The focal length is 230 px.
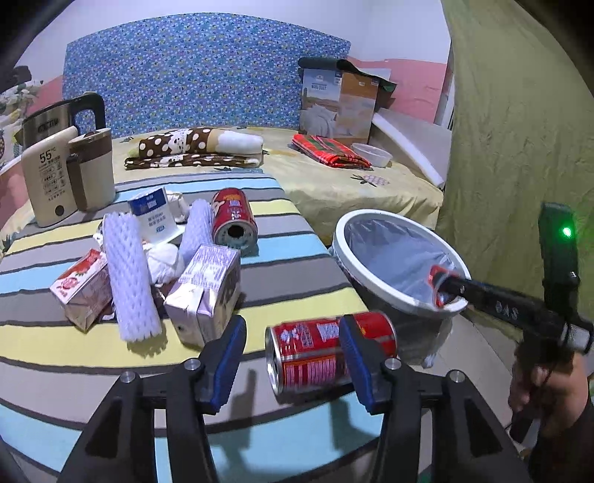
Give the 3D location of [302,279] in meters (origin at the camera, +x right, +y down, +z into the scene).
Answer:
(0.008, 0.020, 0.244)

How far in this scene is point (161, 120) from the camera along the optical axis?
101.3 cm

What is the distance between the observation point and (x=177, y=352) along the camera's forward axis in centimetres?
15.4

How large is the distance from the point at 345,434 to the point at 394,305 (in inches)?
6.08

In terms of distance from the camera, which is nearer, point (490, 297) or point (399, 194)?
point (490, 297)

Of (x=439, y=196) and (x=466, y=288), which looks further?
(x=439, y=196)

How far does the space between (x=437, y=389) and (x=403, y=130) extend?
1401 mm

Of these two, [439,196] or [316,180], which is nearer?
[316,180]

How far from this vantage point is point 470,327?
88.8cm

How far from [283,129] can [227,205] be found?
1.40 metres

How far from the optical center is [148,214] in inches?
8.17

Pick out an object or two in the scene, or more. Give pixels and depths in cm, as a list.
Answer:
- striped worktop [289,261]: 26.4 cm

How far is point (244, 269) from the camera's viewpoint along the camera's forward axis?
241 millimetres

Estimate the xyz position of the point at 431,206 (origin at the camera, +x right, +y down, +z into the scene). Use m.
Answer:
(0.593, -0.235, 0.846)

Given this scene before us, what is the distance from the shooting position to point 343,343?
4.20 inches

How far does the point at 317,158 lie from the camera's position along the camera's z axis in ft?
2.89

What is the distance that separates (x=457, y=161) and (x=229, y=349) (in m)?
1.16

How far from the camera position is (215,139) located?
65.8cm
